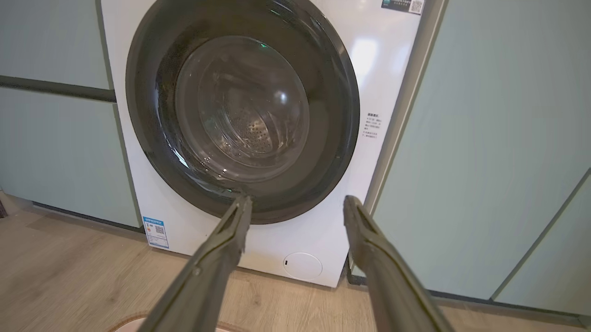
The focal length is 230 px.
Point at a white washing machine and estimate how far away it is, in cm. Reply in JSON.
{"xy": [263, 128], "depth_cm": 52.3}
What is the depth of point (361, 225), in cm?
8.7
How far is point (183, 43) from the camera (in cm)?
44.1
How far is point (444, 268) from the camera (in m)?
0.612
